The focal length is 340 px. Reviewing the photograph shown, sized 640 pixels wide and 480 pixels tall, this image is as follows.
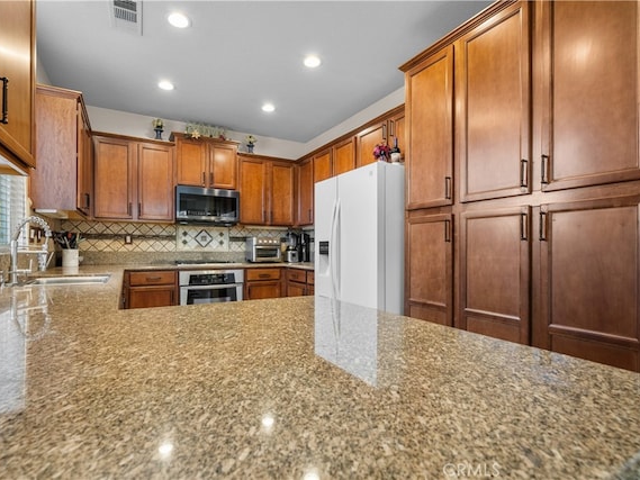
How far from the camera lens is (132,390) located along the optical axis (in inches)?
17.3

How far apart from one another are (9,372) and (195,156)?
3.61 meters

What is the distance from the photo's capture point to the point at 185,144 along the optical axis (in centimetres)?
376

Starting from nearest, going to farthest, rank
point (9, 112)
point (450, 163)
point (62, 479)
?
point (62, 479) < point (9, 112) < point (450, 163)

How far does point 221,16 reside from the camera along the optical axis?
2.20 metres

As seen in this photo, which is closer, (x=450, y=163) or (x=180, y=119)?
(x=450, y=163)

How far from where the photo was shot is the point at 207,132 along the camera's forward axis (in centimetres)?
394

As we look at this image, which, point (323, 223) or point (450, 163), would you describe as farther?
point (323, 223)

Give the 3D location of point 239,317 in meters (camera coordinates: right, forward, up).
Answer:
(-0.22, 0.92, -0.21)

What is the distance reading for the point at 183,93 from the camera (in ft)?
10.7

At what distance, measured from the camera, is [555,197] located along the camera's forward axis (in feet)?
4.96

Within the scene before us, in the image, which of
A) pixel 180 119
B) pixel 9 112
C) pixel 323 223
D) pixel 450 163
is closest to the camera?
pixel 9 112

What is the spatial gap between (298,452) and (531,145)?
1.75m

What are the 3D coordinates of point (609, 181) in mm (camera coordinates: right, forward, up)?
(1114, 1342, 226)

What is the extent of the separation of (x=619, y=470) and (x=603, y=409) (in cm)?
14

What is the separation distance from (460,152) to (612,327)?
1.08 m

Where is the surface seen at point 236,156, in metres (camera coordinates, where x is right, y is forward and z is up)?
(-0.99, 4.05, 0.99)

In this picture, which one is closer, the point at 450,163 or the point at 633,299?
the point at 633,299

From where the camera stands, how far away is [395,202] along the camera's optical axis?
2.42 meters

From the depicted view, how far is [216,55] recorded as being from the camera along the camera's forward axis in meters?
2.64

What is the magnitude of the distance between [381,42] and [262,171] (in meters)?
2.18

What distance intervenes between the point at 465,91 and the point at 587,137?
0.72m

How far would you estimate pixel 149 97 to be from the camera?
3336mm
